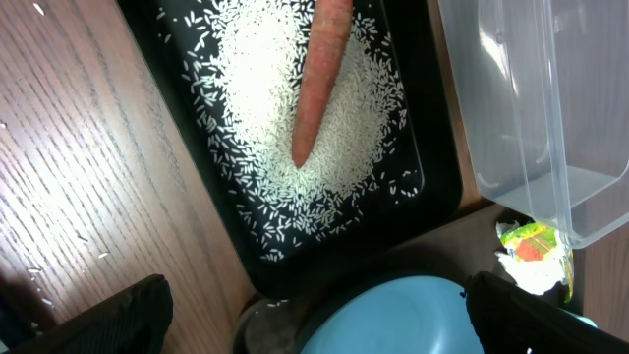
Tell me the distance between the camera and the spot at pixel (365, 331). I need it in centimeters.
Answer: 32.1
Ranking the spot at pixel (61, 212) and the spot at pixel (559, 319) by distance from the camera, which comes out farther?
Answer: spot at pixel (61, 212)
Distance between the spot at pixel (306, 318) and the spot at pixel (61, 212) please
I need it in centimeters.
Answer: 21.5
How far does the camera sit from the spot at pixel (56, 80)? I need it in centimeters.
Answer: 20.1
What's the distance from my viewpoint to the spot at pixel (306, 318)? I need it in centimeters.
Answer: 30.1
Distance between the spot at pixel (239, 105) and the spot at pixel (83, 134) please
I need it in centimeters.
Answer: 10.5
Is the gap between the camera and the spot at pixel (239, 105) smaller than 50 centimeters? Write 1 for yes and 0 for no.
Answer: 1
